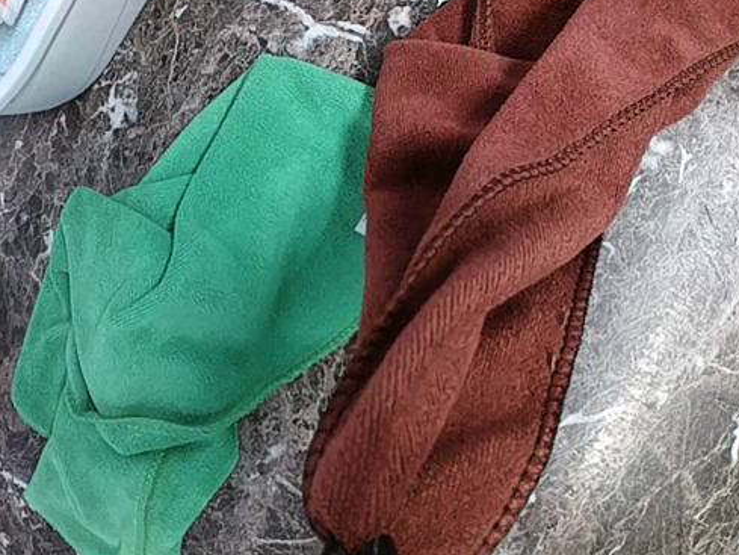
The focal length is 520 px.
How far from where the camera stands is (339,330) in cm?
23.4

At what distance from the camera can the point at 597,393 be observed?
0.732 feet

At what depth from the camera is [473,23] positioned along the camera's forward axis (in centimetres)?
20.7

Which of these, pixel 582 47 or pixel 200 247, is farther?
pixel 200 247

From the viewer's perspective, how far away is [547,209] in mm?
154

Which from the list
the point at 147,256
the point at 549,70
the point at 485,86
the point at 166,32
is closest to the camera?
the point at 549,70

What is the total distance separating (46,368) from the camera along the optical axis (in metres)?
0.259

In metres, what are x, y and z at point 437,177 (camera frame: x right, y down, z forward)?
(0.026, -0.038, 0.197)

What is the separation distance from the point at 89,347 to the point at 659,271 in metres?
0.268

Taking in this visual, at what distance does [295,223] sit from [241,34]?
0.107 metres

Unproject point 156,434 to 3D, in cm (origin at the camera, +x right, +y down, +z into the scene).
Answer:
(-9.8, 7.3, 21.9)

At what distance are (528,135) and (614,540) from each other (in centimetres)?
20.6

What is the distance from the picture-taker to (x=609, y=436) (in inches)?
8.78

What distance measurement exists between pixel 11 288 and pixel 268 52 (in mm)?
218

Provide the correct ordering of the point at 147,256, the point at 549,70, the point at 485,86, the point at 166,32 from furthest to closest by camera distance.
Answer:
1. the point at 166,32
2. the point at 147,256
3. the point at 485,86
4. the point at 549,70

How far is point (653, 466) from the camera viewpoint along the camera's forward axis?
0.720 feet

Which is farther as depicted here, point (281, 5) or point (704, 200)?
point (281, 5)

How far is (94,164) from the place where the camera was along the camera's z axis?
0.854 ft

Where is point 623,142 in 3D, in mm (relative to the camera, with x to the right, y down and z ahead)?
(95, -50, 173)

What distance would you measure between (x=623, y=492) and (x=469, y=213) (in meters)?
0.176

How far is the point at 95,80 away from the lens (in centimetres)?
25.7

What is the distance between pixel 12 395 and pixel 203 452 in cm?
14.0

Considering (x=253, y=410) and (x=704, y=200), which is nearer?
(x=704, y=200)
